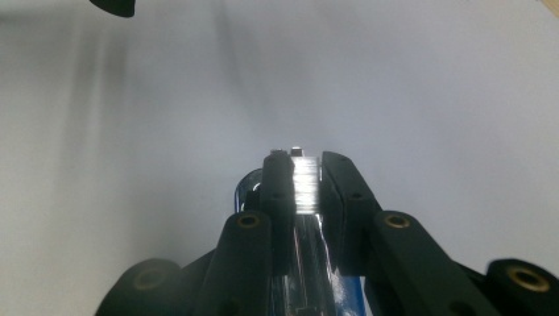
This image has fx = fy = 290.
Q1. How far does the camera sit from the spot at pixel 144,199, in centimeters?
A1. 16.2 centimeters

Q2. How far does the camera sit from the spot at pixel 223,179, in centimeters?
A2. 16.6 centimeters

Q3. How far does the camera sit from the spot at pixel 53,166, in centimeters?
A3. 17.4 centimeters

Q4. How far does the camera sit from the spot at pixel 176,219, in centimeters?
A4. 15.5 centimeters

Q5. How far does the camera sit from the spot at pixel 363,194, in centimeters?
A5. 7.3 centimeters

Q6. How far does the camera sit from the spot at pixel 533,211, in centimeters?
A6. 15.2 centimeters

